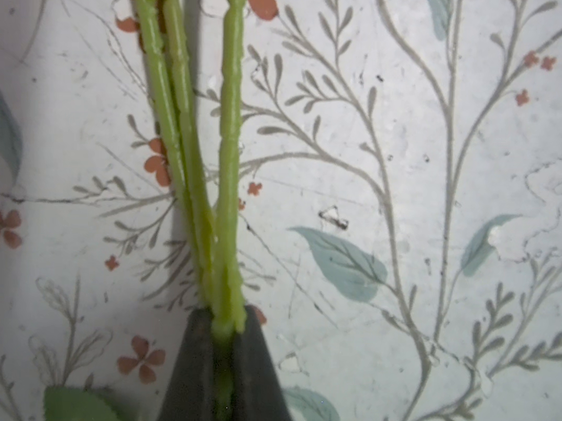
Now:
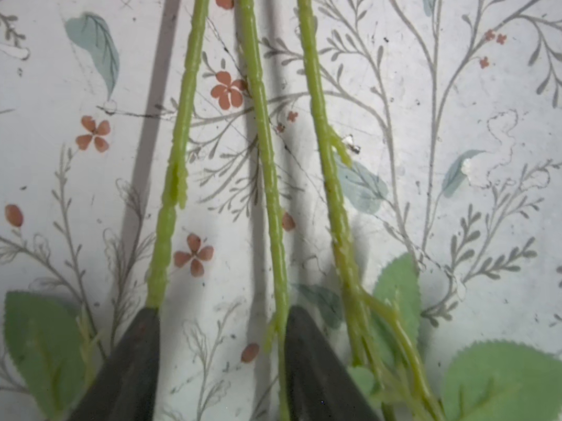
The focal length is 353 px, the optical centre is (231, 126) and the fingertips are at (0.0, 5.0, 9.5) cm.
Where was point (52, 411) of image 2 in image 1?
out of view
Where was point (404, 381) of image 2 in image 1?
out of view
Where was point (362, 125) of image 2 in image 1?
[349, 194]
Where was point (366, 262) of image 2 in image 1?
[361, 358]
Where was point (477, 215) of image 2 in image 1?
[510, 295]
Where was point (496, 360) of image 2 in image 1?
out of view
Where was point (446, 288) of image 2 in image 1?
[466, 384]
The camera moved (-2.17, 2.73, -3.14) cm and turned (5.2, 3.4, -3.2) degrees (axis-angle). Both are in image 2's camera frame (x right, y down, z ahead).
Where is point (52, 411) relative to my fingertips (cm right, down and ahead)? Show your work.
Match in image 1: out of view, so can't triangulate
Depth ≈ 12.2 cm
Right of the camera ≈ -6.2 cm
Down from the camera ≈ 9.3 cm
Offset = (right, down, depth) − fingertips = (-6.2, 9.3, 12.2) − (0.0, 5.0, 9.5) = (-6.2, 4.3, 2.7) cm
Is that point where the fingertips would close? no
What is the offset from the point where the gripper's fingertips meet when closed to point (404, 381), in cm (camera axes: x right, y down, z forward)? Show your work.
Match in image 1: out of view, so can't triangulate
Depth ≈ 12.8 cm
Right of the camera ≈ 6.3 cm
Down from the camera ≈ 8.7 cm
Offset = (right, down, depth) − fingertips = (6.3, 8.7, 12.8) − (0.0, 5.0, 9.5) = (6.3, 3.7, 3.3) cm
Is that point where the fingertips would close? no
